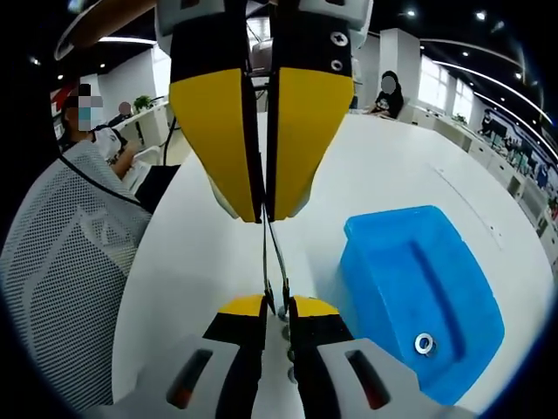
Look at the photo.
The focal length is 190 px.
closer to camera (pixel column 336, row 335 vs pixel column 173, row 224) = pixel column 336, row 335
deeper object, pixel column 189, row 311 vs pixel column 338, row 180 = pixel column 338, row 180
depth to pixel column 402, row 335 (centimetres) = 10.3
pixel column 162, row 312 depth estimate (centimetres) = 12.3
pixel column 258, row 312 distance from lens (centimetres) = 8.3
